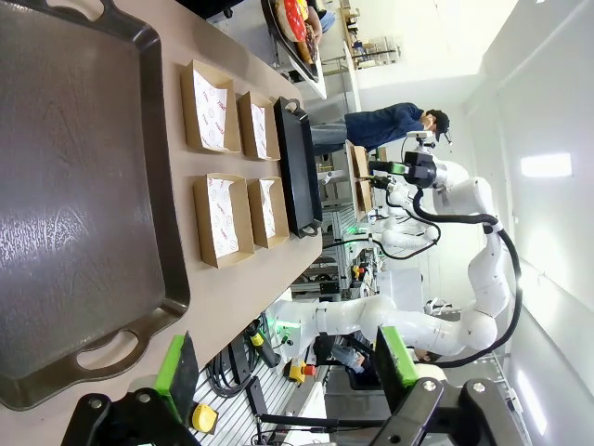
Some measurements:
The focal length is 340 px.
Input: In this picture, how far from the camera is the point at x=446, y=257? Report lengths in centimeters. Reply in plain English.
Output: Looking through the camera, the point at x=446, y=257 is about 390.7 cm away.
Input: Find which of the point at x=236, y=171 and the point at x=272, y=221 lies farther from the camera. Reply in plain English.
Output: Comparing how far the point at x=236, y=171 and the point at x=272, y=221 are from the camera, the farther is the point at x=272, y=221.
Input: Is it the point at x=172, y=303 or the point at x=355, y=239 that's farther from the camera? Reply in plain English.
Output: Between the point at x=355, y=239 and the point at x=172, y=303, the one that lies farther from the camera is the point at x=355, y=239.
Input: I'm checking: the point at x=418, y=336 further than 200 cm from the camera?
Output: nope
